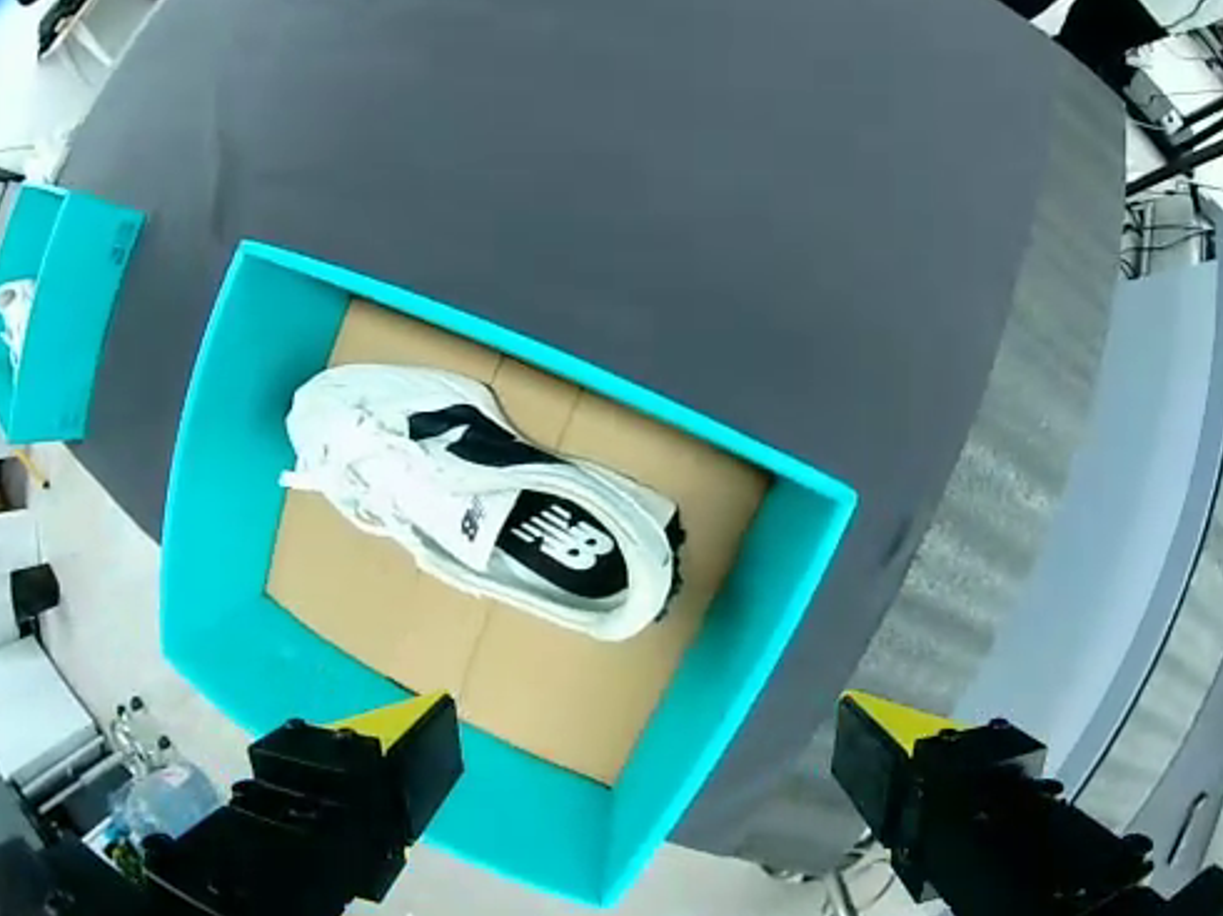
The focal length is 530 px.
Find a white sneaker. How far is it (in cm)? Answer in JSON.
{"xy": [495, 502], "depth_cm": 27.1}
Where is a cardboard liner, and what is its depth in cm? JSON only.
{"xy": [443, 652], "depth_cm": 38.2}
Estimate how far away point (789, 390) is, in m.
0.36
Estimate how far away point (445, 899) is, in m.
1.34
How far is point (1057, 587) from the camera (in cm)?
38.0
